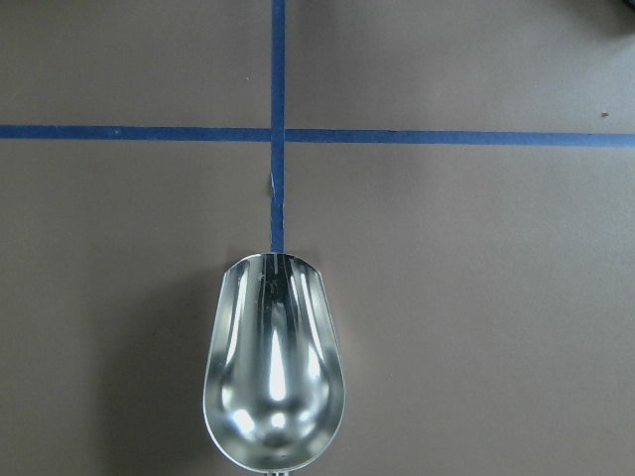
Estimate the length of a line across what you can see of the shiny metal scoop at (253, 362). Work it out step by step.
True size ≈ 9.3 cm
Edge pixels: (207, 362), (339, 362)
Apparent size = 339 - 207 = 132 px
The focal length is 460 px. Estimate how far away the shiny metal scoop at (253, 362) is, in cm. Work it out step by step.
Depth = focal length · true size / apparent size = 460 · 9.3 / 132 = 32.4 cm
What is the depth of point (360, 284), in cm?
35.1
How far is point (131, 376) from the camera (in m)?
0.343
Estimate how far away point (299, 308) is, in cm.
33.2
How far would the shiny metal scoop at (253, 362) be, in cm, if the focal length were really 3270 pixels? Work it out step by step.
Depth = focal length · true size / apparent size = 3270 · 9.3 / 132 = 230.4 cm
